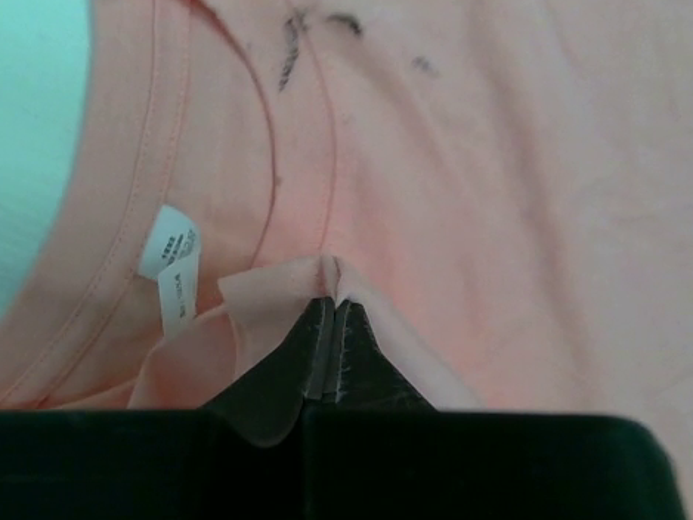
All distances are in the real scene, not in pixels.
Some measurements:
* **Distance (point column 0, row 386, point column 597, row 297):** 0.227 meters.
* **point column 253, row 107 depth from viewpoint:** 0.188 meters.
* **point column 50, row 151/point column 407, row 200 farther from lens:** Point column 407, row 200.
